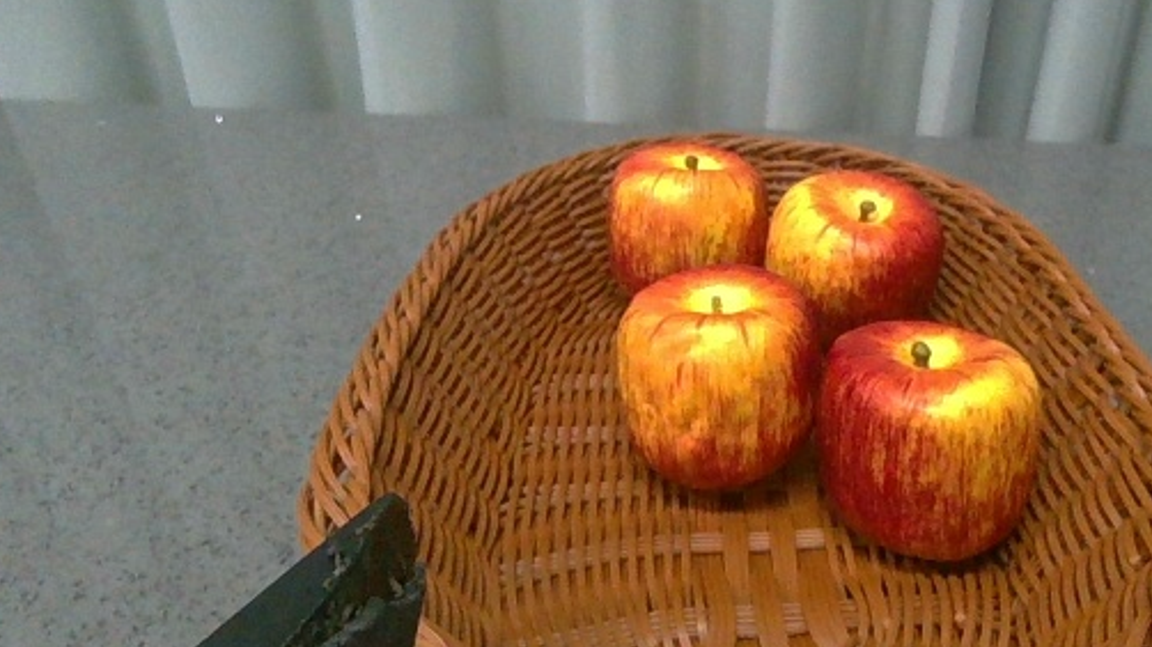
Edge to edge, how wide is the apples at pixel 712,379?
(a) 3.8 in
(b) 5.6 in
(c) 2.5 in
(c)

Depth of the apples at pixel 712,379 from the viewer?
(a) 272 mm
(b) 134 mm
(a)

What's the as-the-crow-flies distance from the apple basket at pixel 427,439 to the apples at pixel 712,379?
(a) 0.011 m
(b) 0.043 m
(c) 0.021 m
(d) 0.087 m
(d)

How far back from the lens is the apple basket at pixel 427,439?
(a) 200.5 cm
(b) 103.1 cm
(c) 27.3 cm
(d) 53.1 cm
(c)

